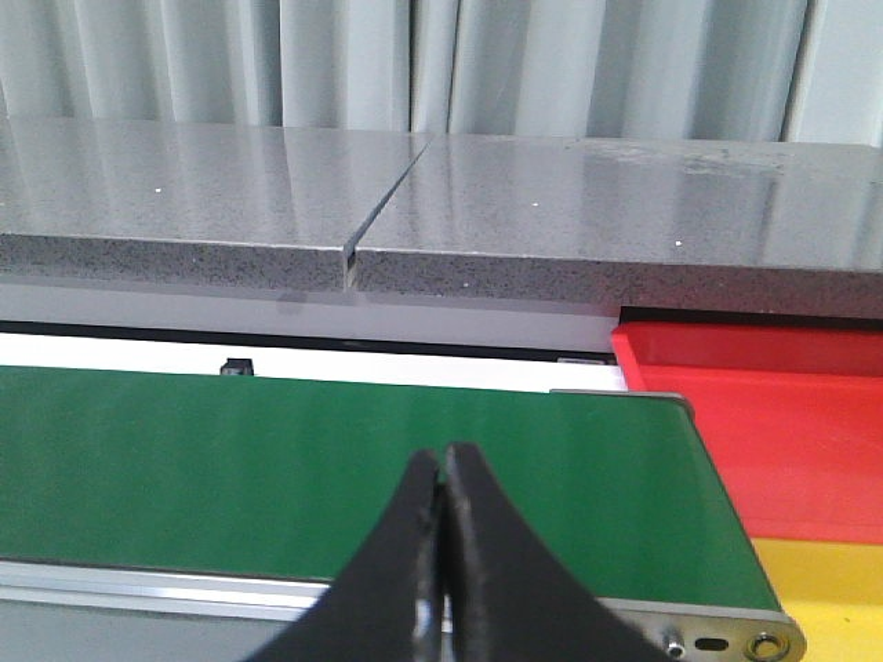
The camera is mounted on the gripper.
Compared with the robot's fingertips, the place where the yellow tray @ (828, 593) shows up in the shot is lower.
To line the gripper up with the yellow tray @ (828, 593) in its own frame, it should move 18.8 centimeters to the right and 17.5 centimeters down.
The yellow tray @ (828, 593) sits 30.8 centimeters from the gripper's fingertips.
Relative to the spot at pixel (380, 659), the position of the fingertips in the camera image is higher.
